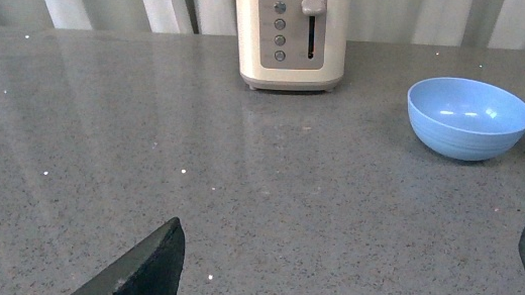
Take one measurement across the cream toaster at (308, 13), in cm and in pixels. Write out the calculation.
Physical size ≈ 14.1 cm
Opposite edges: (237, 13), (347, 13)
Apparent size = 347 - 237 = 110 px
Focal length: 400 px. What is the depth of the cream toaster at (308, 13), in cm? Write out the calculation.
Distance from the camera = focal length × physical size / apparent size = 400 × 14.1 / 110 = 51.3 cm
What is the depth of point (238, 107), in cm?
53.9
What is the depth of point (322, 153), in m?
0.456
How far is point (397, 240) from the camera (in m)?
0.345
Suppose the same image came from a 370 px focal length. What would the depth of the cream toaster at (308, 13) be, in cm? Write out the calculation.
Distance from the camera = focal length × physical size / apparent size = 370 × 14.1 / 110 = 47.4 cm
